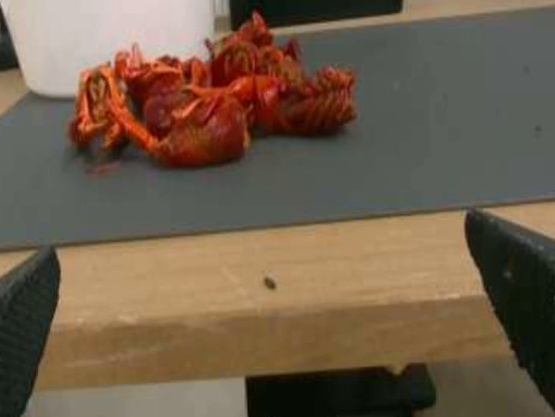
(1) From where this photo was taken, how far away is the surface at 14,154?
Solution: approx. 31.3 centimetres
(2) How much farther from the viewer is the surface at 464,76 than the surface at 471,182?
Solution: approx. 14.7 centimetres
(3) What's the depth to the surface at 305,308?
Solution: approx. 17.6 centimetres
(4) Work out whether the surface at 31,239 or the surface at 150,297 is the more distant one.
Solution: the surface at 31,239
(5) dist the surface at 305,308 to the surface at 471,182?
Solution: approx. 11.2 centimetres
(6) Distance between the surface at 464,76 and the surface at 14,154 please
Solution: approx. 33.1 centimetres
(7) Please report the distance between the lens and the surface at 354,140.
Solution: approx. 29.6 centimetres
